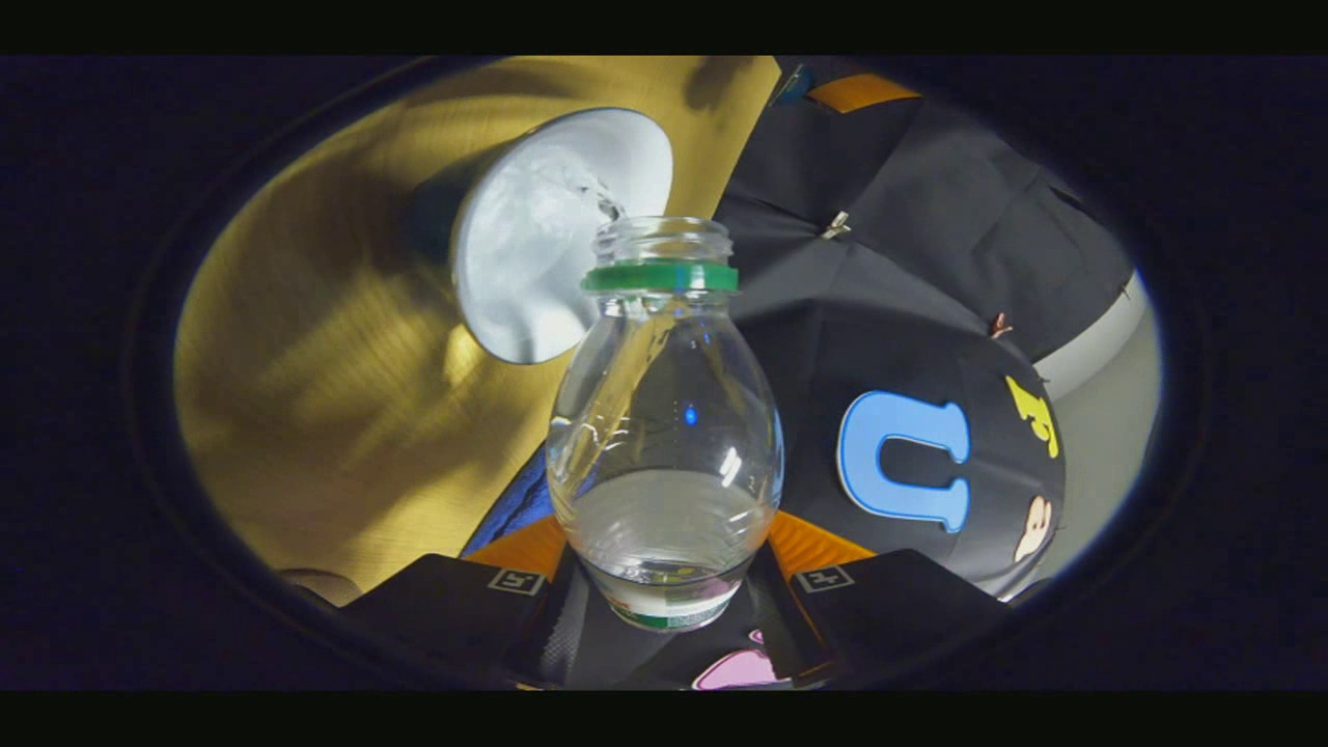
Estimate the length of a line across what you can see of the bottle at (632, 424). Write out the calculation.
True size ≈ 6.1 cm
Edges: (551, 424), (779, 424)
Size in the image = 779 − 551 = 228 px
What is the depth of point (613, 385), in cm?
7.8
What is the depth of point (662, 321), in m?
0.077
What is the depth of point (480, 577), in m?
0.067
